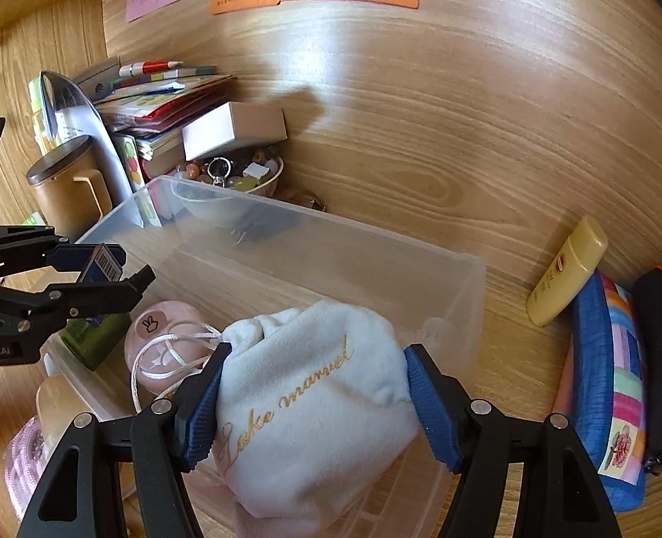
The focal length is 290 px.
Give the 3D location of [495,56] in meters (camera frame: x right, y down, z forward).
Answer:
(0.119, -0.153, 0.141)

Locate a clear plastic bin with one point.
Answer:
(371, 246)

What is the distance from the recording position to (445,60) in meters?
0.163

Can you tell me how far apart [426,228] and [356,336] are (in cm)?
18.1

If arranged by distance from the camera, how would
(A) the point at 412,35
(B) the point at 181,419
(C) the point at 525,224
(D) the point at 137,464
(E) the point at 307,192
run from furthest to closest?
(E) the point at 307,192 > (C) the point at 525,224 > (A) the point at 412,35 > (B) the point at 181,419 > (D) the point at 137,464

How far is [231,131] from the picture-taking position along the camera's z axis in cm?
20.3

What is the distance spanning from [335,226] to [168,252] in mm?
180

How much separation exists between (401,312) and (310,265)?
0.073 m

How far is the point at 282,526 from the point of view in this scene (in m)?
0.070

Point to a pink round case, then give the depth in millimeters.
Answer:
(175, 314), 151 millimeters

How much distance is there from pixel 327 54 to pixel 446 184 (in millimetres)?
151

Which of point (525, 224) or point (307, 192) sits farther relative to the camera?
point (307, 192)

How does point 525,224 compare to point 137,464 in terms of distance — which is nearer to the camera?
point 137,464

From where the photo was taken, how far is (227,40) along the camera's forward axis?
21.6 cm

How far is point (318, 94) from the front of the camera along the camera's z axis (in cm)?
22.8

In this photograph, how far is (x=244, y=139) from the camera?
0.217m

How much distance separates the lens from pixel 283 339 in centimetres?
10.7

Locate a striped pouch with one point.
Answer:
[615,387]

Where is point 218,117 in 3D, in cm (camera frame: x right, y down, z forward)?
(-9.1, -12.5, 20.3)

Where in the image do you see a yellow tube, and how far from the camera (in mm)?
[568, 270], 168 mm

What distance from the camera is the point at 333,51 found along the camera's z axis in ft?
0.635
